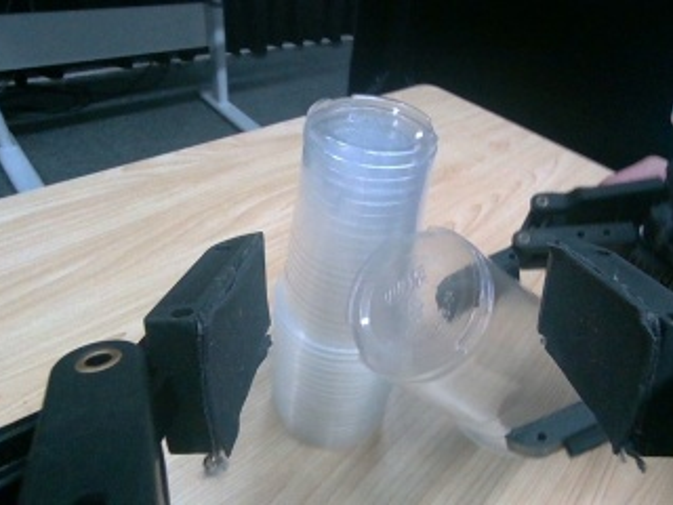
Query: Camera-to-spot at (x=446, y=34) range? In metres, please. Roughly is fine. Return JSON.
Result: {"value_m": 1.26}
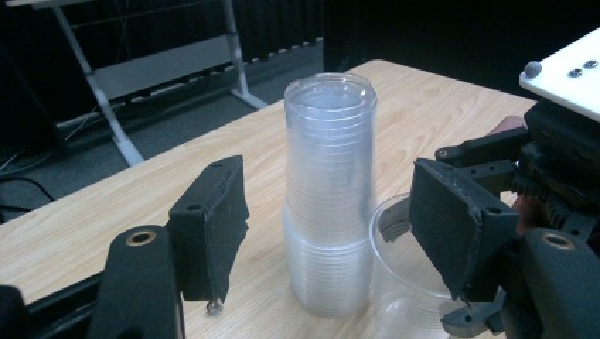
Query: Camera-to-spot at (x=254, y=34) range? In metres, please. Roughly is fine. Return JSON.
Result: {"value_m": 2.29}
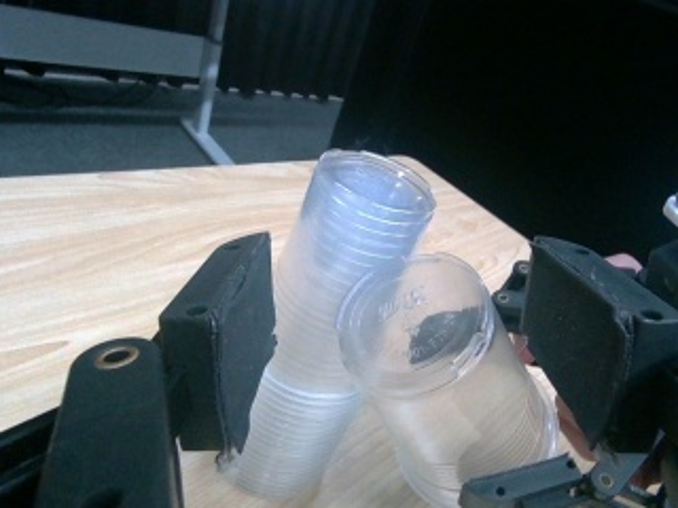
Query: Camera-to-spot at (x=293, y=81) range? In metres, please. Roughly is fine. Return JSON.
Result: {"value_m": 2.56}
